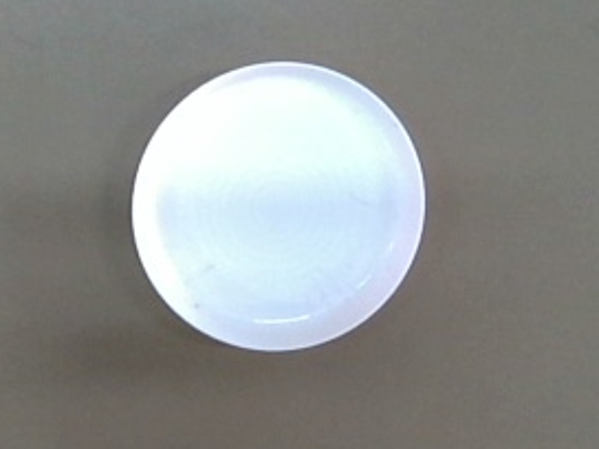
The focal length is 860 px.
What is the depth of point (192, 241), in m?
0.557
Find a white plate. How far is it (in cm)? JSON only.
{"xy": [278, 188], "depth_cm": 55.0}
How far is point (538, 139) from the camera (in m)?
0.547
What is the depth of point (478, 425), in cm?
59.7
